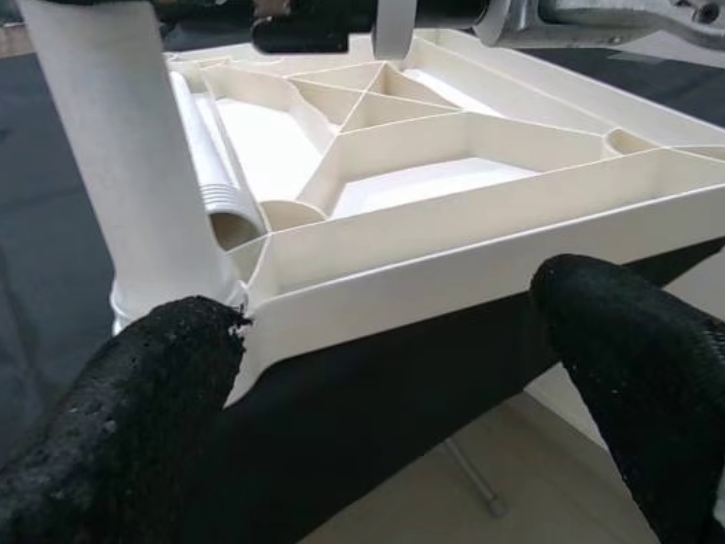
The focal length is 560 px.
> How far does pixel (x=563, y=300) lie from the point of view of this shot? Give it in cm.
Somewhere near 9.3 cm.
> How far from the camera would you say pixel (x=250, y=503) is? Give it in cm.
26.5 cm, roughly.
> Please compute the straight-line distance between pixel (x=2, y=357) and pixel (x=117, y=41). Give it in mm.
I get 188 mm.
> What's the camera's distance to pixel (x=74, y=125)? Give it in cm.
Looks like 17.6 cm.
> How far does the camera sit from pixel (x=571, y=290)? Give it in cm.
Looks like 9.1 cm.
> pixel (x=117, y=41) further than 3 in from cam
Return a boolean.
true
